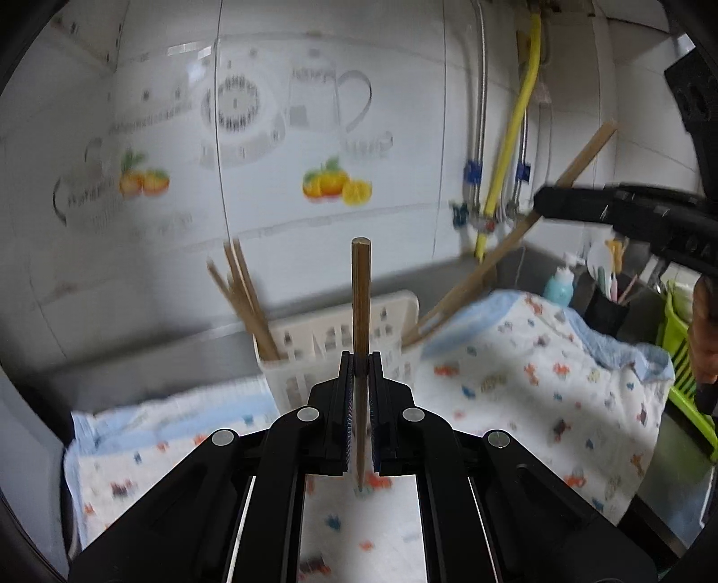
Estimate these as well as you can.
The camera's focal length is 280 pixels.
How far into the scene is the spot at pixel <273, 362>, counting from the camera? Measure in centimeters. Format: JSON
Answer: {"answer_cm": 24.8}
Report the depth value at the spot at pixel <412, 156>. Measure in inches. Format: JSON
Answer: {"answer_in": 14.7}
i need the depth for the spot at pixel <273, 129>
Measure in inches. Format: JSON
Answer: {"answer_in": 10.6}
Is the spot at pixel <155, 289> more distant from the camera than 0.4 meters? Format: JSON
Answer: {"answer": false}
